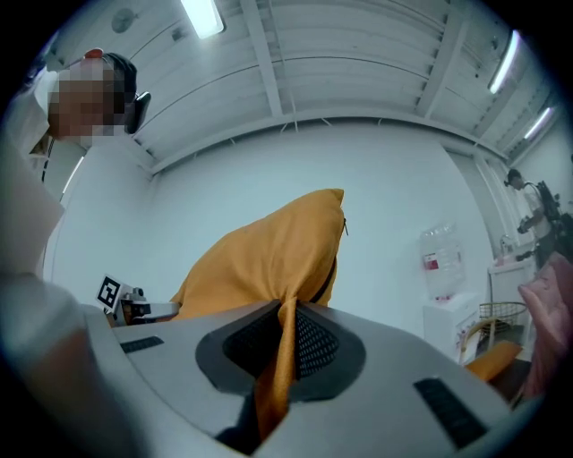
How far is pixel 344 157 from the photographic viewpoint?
109.7 centimetres

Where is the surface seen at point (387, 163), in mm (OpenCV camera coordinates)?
(945, -654, 1023)

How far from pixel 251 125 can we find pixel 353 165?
3.653 ft

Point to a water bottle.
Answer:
(439, 255)

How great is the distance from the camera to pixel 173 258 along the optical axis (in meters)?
1.01

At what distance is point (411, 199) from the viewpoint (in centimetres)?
88.0

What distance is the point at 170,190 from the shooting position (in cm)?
134.3

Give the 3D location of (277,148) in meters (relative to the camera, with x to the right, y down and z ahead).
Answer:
(-0.099, -0.852, 1.248)

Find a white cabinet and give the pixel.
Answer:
[452, 322]

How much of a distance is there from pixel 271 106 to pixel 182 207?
137.5 cm

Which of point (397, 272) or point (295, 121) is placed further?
point (295, 121)

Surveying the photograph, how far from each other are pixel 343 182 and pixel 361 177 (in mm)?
174

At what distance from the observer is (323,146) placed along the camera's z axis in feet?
3.86

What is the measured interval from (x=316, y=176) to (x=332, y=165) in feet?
0.64

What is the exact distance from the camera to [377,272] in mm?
766

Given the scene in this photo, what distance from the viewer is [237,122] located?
1.23 m

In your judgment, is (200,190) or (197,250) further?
(200,190)

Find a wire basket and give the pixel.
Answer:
[501, 313]

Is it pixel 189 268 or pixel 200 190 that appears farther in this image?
pixel 200 190

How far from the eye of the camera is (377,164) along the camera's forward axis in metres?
1.03
